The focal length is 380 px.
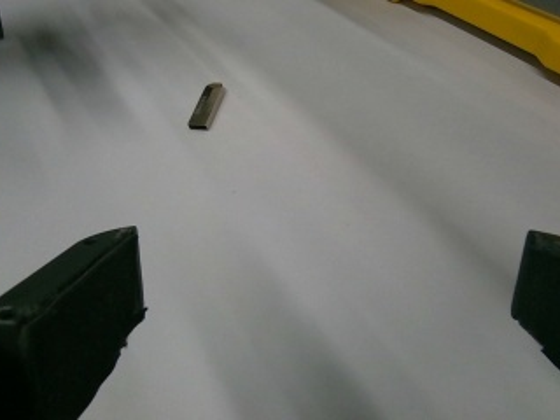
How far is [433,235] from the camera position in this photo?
0.17 meters

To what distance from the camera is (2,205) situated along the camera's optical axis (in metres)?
0.22

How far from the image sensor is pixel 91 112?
25.6 centimetres

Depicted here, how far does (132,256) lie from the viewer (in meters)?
0.08

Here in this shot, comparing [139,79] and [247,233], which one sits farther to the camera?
[139,79]

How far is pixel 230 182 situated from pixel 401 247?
0.306ft

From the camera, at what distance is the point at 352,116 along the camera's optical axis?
0.714 feet

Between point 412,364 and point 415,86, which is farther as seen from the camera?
point 415,86

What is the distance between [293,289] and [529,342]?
0.302 feet

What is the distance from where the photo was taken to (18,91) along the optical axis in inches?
11.13

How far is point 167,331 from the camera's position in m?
0.16

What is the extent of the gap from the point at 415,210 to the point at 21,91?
0.945 feet

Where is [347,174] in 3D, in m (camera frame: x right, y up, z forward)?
(0.035, 0.018, 0.195)

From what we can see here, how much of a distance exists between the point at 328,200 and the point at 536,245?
0.11 metres

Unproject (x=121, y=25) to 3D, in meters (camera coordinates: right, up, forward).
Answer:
(-0.131, 0.153, 0.316)

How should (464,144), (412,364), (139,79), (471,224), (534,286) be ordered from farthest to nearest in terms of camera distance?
(139,79) > (464,144) > (471,224) > (412,364) > (534,286)

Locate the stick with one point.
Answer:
[207, 105]

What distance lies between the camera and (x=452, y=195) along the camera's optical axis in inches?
7.01
